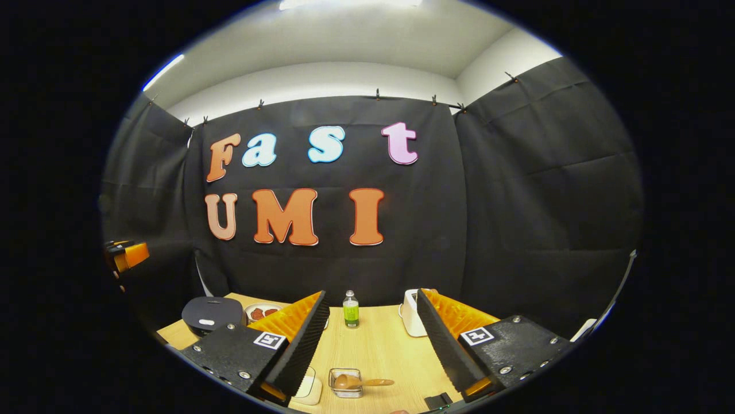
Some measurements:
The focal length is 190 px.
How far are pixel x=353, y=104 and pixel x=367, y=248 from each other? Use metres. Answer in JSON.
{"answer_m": 0.933}
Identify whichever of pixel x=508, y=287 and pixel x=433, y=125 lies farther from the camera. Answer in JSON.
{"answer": "pixel x=433, y=125"}
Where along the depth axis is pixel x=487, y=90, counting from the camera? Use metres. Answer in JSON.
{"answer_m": 0.953}
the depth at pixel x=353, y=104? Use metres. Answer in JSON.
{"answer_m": 0.924}
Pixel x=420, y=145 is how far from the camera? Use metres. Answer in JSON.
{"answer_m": 0.941}
